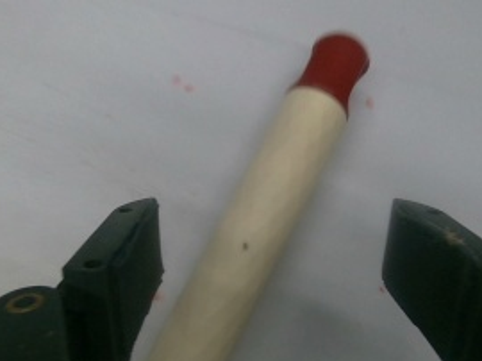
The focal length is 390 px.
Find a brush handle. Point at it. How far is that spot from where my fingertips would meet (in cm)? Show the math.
Where the fingertips would meet: pixel (272, 237), depth ~ 11.2 cm
Brush handle: pixel (270, 218), depth ~ 13.3 cm
Ahead = object depth - fingertip depth = 13.3 - 11.2 = 2.1 cm
Right of the fingertips ~ 0.1 cm
Down from the fingertips ~ -0.5 cm
Total distance = sqrt(ahead**2 + right**2 + down**2) = sqrt(2.1**2 + 0.1**2 + (-0.5)**2) = 2.2 cm
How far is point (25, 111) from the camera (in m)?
0.156
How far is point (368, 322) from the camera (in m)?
0.135
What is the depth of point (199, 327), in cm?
11.8
